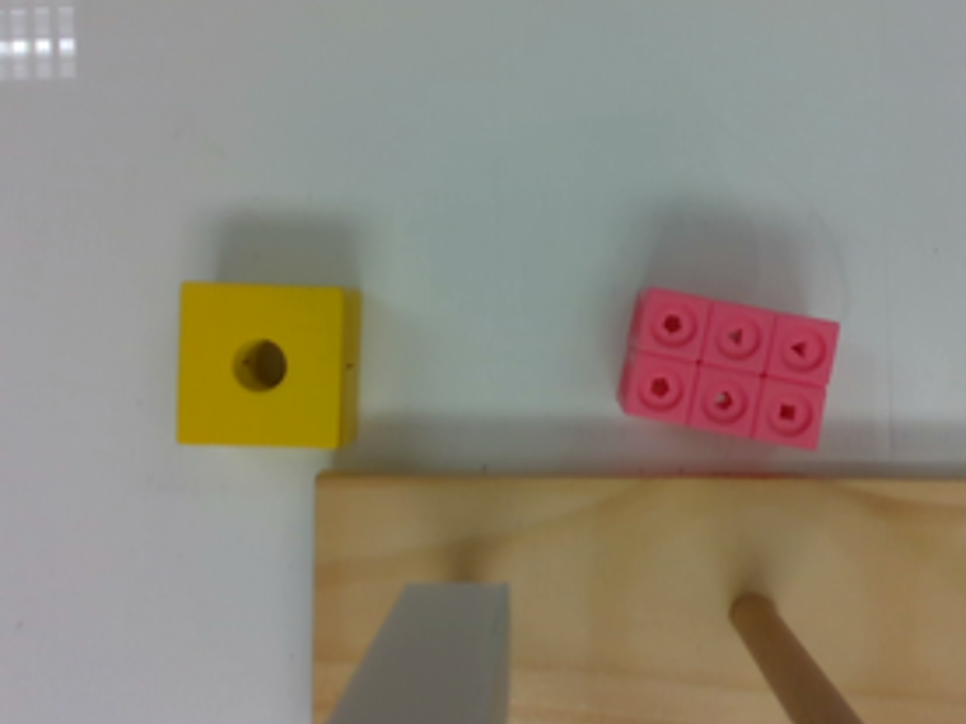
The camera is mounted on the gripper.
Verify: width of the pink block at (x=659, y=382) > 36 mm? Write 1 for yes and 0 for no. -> 0
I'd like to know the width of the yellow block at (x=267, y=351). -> 52 mm
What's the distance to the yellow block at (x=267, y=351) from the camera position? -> 348 mm
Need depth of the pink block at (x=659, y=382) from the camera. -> 327 mm
